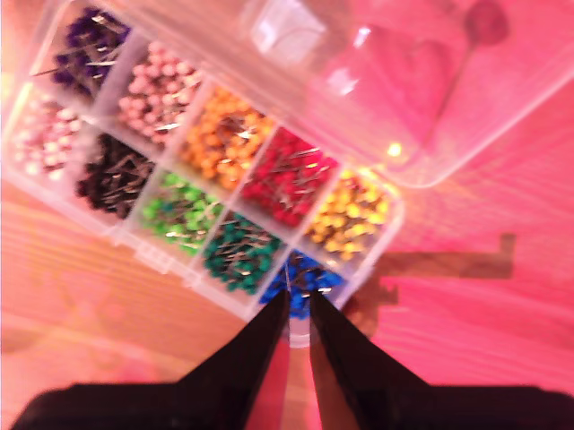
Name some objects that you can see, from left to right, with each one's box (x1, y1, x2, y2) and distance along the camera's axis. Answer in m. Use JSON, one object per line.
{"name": "clear plastic compartment box", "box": [3, 0, 574, 320], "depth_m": 0.137}
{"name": "pink push pin", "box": [48, 168, 64, 181], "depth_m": 0.138}
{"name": "pink push pin", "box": [57, 108, 76, 121], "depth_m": 0.136}
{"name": "pink push pin", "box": [68, 119, 82, 133], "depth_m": 0.136}
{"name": "pink push pin", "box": [118, 97, 131, 110], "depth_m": 0.134}
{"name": "pink push pin", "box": [127, 118, 145, 132], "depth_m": 0.137}
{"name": "pink push pin", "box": [130, 98, 147, 111], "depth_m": 0.134}
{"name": "pink push pin", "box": [132, 64, 146, 76], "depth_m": 0.131}
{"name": "pink push pin", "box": [142, 125, 155, 138], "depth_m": 0.137}
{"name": "pink push pin", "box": [144, 112, 159, 125], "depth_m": 0.136}
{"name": "pink push pin", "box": [146, 64, 161, 79], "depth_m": 0.131}
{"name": "pink push pin", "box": [147, 94, 161, 107], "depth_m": 0.134}
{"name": "pink push pin", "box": [148, 41, 165, 54], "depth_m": 0.129}
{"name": "pink push pin", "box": [148, 54, 165, 67], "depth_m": 0.130}
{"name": "pink push pin", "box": [161, 64, 176, 77], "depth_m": 0.132}
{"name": "pink push pin", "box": [161, 94, 176, 106], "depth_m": 0.134}
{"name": "pink push pin", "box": [163, 51, 180, 64], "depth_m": 0.130}
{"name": "pink push pin", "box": [166, 80, 182, 94], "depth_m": 0.133}
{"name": "pink push pin", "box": [176, 61, 193, 75], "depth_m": 0.131}

